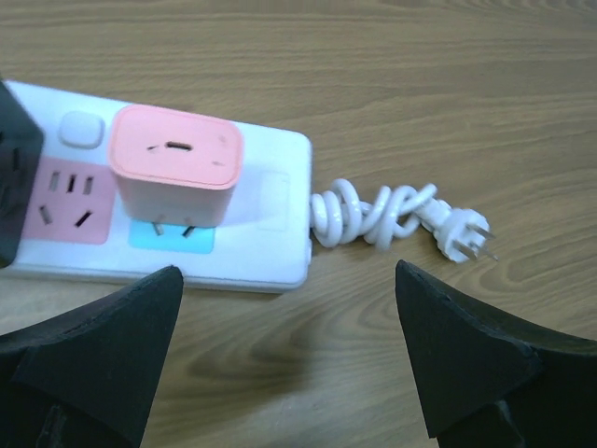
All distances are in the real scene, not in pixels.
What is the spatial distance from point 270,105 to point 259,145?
5.2cm

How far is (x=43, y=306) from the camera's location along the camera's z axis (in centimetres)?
16.0

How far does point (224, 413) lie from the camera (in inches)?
6.73

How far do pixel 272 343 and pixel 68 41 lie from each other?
0.618 ft

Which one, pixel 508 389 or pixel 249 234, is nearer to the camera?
pixel 508 389

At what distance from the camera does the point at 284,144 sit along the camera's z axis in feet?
0.587

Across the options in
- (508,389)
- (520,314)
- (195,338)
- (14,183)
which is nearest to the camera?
(508,389)

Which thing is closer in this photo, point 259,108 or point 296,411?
point 296,411

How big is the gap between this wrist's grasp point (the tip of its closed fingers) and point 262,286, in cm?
1.8

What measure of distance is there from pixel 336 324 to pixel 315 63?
0.525 feet

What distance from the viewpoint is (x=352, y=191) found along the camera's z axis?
0.622 feet

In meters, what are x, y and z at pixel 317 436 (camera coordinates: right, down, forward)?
(0.009, 0.104, 0.181)

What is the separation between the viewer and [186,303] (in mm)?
177

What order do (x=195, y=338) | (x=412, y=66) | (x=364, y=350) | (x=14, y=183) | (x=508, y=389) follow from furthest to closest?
(x=412, y=66) > (x=364, y=350) > (x=195, y=338) > (x=14, y=183) > (x=508, y=389)

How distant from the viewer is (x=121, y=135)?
0.118 metres

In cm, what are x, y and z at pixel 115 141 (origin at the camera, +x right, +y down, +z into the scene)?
(-5.9, -2.7, 11.7)

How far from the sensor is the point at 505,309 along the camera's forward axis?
231 mm

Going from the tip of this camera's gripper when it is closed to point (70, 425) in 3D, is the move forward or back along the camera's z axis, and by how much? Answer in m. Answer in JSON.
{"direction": "back", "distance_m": 0.070}

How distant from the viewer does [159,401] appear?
16.4 centimetres

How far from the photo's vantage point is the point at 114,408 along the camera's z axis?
0.097 m

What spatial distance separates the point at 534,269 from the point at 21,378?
0.899 ft

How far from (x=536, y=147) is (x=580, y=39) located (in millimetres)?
135

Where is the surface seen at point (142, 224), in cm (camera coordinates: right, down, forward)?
(-6.5, -0.1, 15.1)

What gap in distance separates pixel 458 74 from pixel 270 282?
0.215 m

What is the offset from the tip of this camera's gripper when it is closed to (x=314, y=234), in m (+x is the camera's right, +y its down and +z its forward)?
(0.013, -0.015, 0.045)

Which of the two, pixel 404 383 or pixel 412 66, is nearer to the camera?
pixel 404 383

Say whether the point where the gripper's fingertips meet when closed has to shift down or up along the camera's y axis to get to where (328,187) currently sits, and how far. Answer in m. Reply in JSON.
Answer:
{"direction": "up", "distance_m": 0.042}
